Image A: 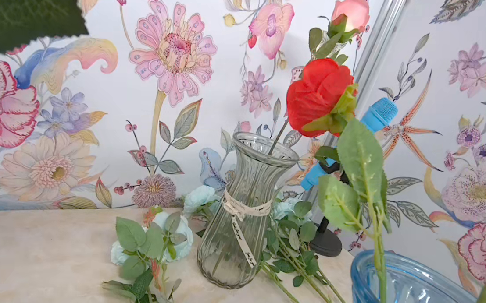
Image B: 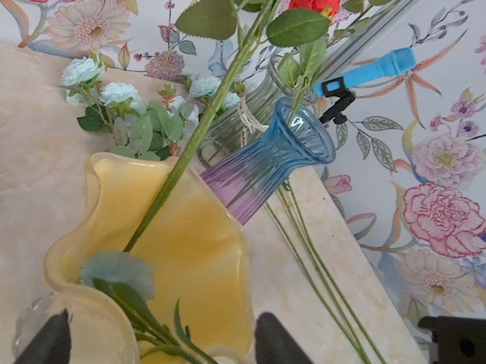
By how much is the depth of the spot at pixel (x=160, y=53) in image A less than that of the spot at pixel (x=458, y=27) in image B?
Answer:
0.312 m
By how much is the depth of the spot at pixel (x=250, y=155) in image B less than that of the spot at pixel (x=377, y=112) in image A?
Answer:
0.121 m
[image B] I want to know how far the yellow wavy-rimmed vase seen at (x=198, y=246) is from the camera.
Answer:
around 0.255 m
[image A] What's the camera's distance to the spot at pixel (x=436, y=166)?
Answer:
around 0.653 m
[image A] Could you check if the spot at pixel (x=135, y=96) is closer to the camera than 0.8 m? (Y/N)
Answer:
Y
